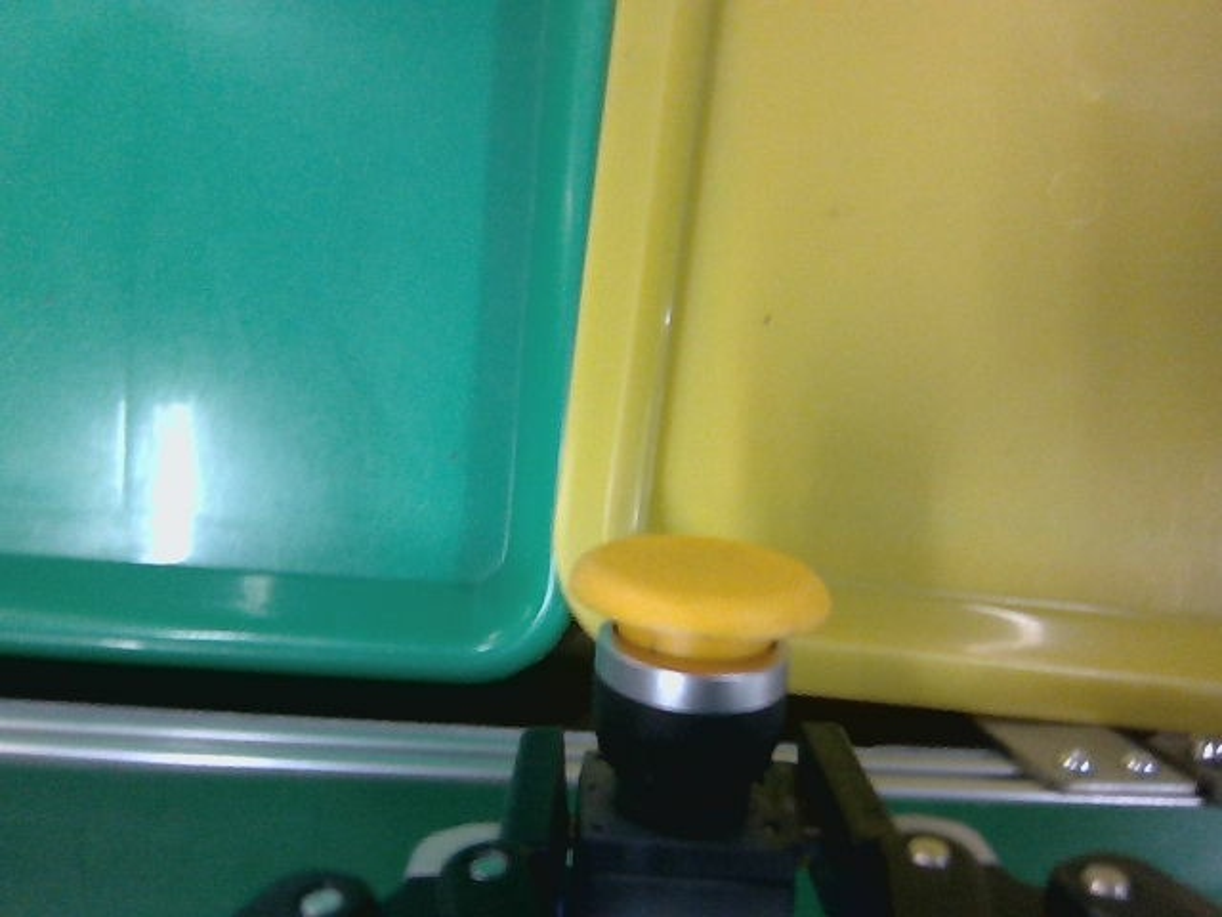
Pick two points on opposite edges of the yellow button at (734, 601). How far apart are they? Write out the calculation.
True size ~ 4.0 cm
Endpoints: (572, 590), (829, 608)
Size in pixels = sqrt((829 - 572)**2 + (608 - 590)**2) = 258 px
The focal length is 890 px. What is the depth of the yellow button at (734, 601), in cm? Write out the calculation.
Distance = focal length * true size / size in pixels = 890 * 4.0 / 258 = 13.8 cm
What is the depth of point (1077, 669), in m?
0.227
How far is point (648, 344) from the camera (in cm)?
22.5
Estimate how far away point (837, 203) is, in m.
0.242
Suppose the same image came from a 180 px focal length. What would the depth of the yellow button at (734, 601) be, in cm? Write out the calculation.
Distance = focal length * true size / size in pixels = 180 * 4.0 / 258 = 2.8 cm
